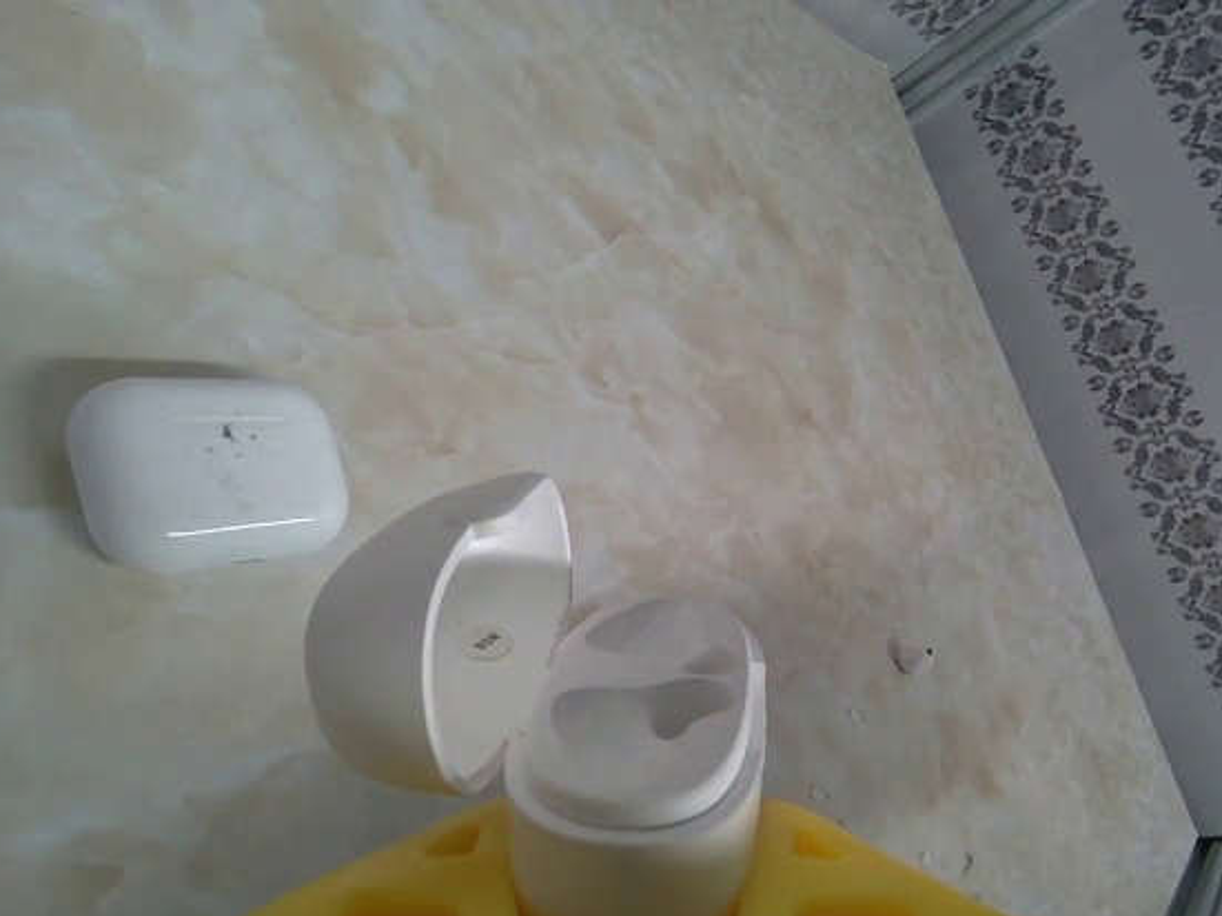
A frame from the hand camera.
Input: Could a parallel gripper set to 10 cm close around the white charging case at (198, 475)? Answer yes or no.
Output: yes
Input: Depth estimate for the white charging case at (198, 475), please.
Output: Close to 0.190 m.
